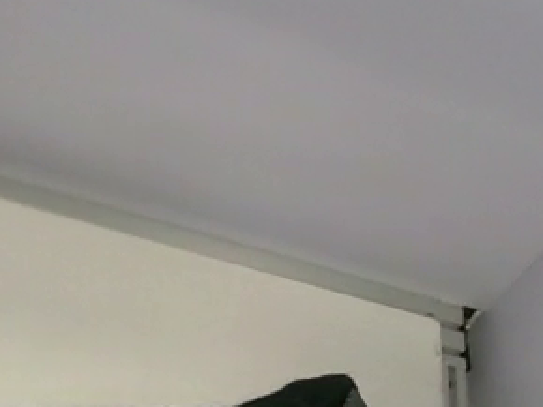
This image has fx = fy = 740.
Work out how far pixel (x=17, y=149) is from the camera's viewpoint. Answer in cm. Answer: About 61.3 cm from the camera.
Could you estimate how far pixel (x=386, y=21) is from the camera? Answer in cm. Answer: Depth: 49.0 cm.
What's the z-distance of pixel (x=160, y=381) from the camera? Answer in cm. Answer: It's roughly 54.3 cm from the lens.
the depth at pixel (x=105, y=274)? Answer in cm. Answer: About 59.0 cm.
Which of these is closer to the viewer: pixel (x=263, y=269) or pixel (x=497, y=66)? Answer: Pixel (x=497, y=66) sits closer.
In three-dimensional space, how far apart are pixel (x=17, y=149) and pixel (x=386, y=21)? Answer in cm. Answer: About 31.2 cm, straight-line.
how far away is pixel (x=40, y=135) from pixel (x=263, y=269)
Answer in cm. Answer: 20.9 cm
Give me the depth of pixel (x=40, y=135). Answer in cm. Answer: Maybe 60.1 cm.
